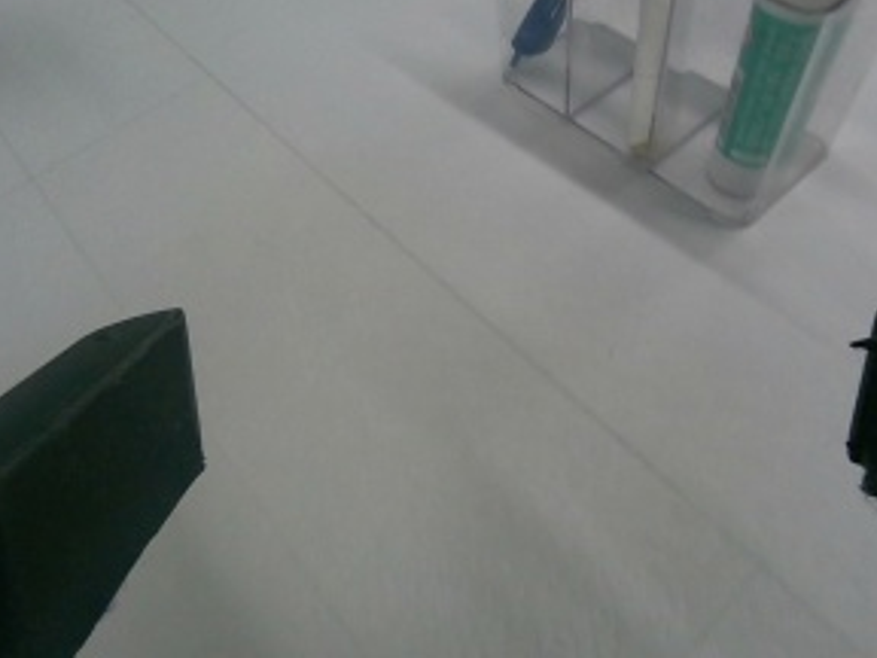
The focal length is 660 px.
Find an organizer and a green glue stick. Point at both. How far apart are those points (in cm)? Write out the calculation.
Organizer: pixel (692, 35), depth ~ 19.4 cm
Green glue stick: pixel (778, 47), depth ~ 17.6 cm
Gap in the image plane ~ 1.9 cm
Depth gap = 19.4 - 17.6 = 1.8 cm
Total distance = sqrt(gap in the image plane**2 + depth gap**2) = sqrt(1.9**2 + 1.8**2) = 2.6 cm
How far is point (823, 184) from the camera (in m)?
0.242
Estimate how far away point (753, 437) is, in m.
0.193
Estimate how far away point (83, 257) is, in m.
0.261
